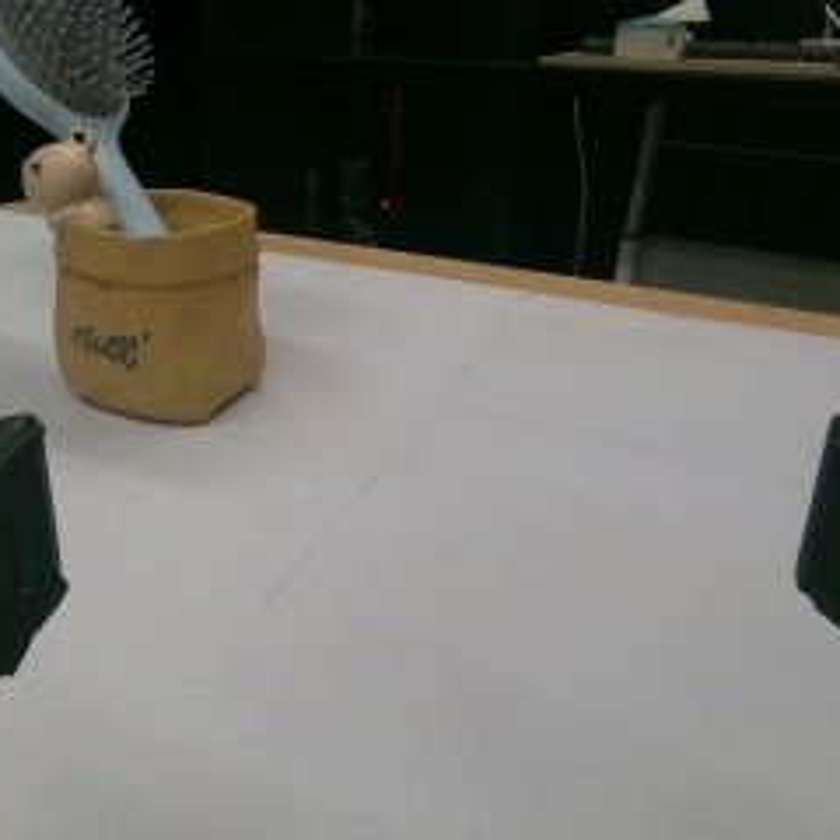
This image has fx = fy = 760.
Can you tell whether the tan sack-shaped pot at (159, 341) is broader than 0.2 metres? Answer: no
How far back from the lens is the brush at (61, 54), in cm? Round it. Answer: 29
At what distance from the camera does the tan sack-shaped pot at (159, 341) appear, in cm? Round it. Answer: 28
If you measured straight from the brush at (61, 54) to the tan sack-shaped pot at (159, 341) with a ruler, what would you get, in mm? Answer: 121
